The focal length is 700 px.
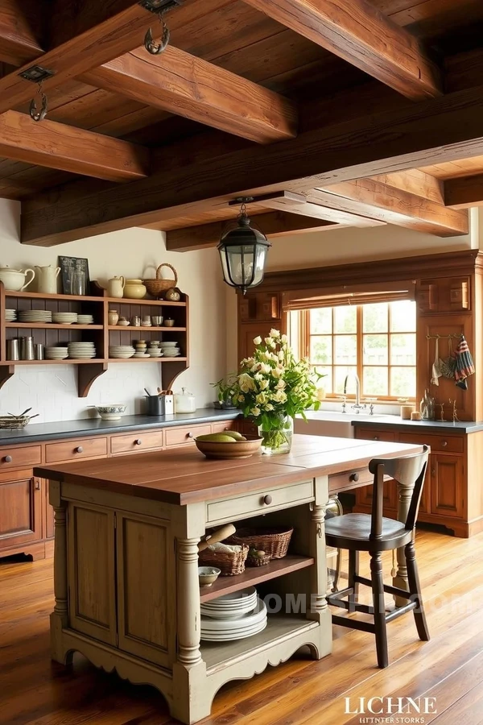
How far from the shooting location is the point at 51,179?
5133 millimetres

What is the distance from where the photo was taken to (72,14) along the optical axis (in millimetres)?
2432

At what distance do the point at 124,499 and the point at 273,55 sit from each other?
6.70 feet

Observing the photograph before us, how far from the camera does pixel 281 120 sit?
3611 millimetres

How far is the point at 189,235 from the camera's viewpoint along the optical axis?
668cm

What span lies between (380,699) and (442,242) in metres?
4.02

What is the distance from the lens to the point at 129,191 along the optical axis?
15.4 feet

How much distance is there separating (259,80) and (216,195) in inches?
32.5

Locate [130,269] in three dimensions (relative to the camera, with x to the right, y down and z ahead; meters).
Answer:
(-1.04, -0.87, 6.62)

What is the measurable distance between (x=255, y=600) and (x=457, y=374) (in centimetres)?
318

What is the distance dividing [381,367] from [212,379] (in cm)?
181

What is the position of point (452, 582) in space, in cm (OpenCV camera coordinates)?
(134, 140, 448)

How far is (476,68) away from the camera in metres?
3.08

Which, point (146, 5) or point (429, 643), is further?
point (429, 643)

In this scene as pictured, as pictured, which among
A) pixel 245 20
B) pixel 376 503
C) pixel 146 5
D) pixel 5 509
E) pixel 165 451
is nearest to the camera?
pixel 146 5

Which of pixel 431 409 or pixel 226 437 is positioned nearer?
pixel 226 437

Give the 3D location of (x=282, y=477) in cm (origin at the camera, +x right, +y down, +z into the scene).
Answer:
(19, 51, 315)

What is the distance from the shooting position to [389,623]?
3.82 meters

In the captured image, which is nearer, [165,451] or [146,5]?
[146,5]

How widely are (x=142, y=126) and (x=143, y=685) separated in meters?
2.93

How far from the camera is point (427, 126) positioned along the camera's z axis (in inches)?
128

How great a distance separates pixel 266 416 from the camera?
363 cm

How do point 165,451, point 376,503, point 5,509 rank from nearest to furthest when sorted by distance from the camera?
point 376,503 → point 165,451 → point 5,509
